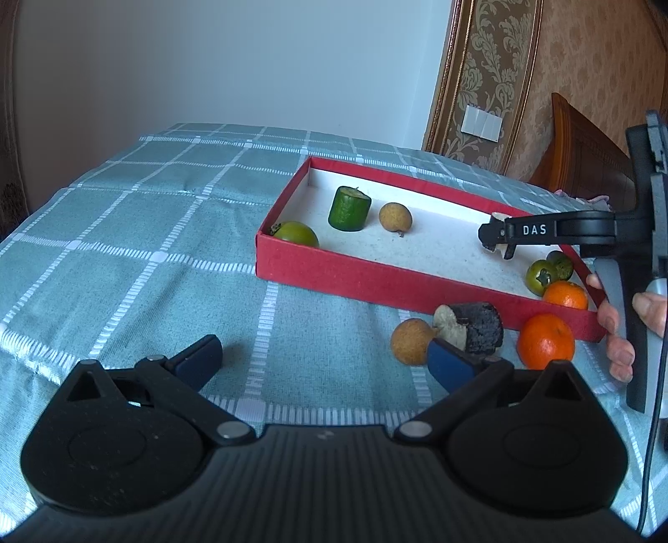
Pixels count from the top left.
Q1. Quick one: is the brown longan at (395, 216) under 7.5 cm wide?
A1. yes

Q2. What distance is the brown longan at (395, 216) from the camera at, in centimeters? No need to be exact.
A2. 27

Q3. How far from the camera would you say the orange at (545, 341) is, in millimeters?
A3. 157

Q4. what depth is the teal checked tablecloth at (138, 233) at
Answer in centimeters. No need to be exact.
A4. 23

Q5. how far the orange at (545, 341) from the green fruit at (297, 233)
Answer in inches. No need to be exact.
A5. 7

